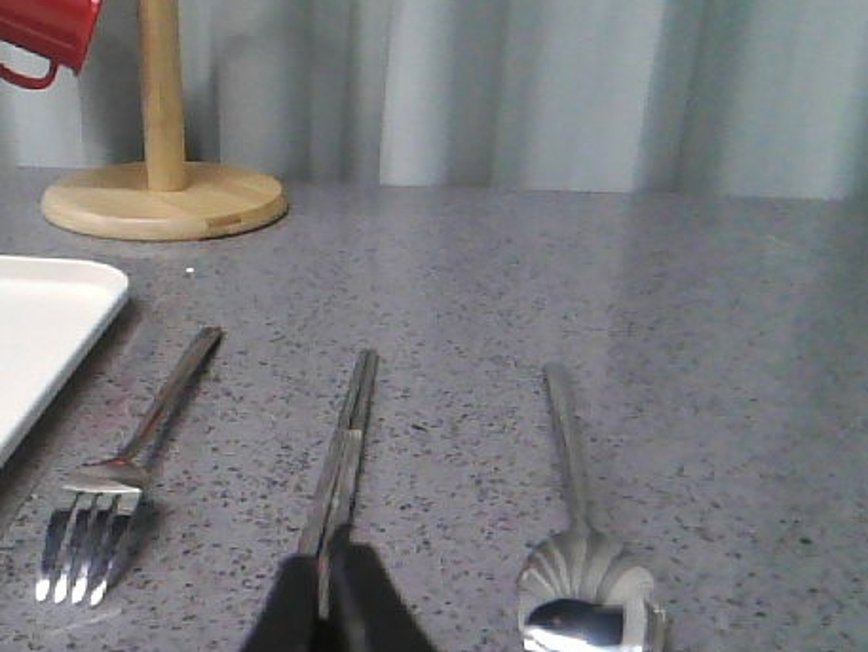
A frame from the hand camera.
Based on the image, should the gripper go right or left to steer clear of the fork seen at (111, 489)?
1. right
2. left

1

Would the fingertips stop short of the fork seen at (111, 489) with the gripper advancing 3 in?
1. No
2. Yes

2

